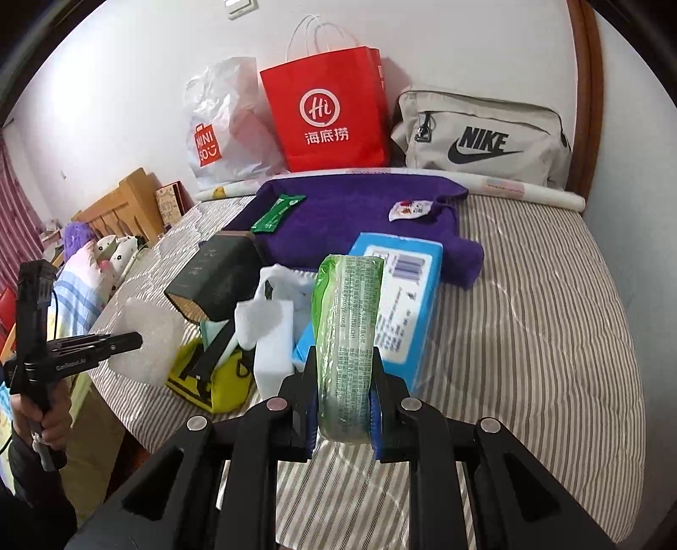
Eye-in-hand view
[INFO] lens-to-green sachet at (346, 291) distance (centimeters): 9.6
[INFO] the green sachet at (346, 291) width (centimeters): 2.1
[INFO] distance from the purple towel at (344, 205) to the grey Nike bag at (447, 130) (centimeters): 23.8
